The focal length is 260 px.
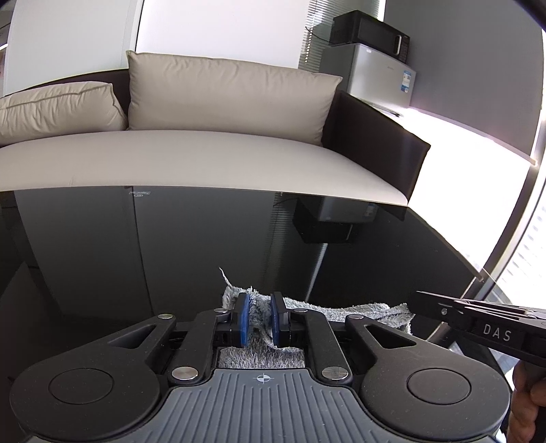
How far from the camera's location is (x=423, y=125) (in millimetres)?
1167

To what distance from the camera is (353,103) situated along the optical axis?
1.030m

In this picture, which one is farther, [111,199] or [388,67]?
[388,67]

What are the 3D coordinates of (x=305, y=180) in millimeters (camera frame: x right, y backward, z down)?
(125, -704, -162)

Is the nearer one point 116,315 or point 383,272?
point 116,315

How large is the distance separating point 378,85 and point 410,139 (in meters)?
0.673

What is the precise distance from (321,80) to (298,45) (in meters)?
0.367

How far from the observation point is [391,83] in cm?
115.2

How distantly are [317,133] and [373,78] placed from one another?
1.725ft

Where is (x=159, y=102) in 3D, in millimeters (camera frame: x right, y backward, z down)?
(-468, -982, -622)

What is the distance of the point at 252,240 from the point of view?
0.947 ft

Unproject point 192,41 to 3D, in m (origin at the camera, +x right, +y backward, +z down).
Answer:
(-0.382, -1.062, -1.092)

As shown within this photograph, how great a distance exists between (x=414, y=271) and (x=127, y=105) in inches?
54.40

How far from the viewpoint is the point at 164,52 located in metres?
1.078

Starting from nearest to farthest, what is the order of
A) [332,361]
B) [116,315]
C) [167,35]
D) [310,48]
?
1. [332,361]
2. [116,315]
3. [167,35]
4. [310,48]

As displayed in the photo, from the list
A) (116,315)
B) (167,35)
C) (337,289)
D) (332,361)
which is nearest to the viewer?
(332,361)

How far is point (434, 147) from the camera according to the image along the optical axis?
3.674 feet

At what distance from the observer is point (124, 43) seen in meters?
0.969

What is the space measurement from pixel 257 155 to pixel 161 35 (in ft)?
3.436

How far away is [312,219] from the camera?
1.145 ft

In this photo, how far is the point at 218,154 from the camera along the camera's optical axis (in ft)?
2.567

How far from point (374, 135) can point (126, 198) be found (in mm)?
970

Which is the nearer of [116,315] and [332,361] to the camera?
[332,361]
